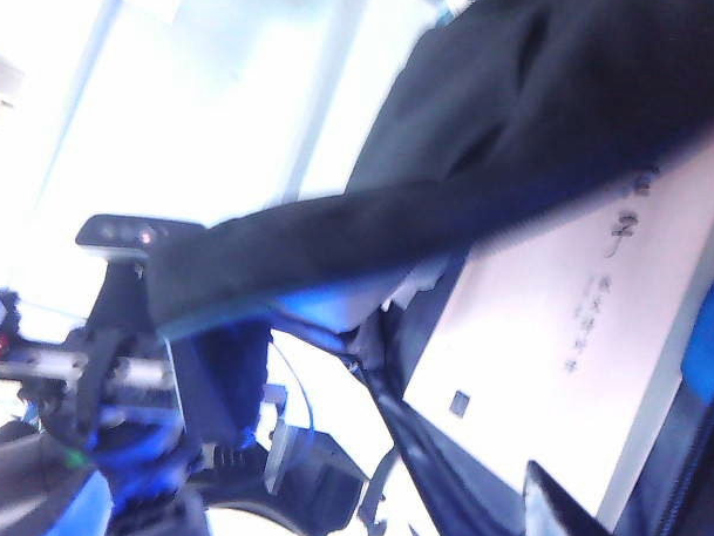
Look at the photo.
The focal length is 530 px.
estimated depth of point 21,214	58.9 centimetres
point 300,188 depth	70.2 centimetres
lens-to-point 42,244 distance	59.8 centimetres
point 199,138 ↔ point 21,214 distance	20.9 centimetres
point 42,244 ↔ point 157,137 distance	17.3 centimetres
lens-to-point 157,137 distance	63.0 centimetres
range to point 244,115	66.7 centimetres
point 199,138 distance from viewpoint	64.9 centimetres
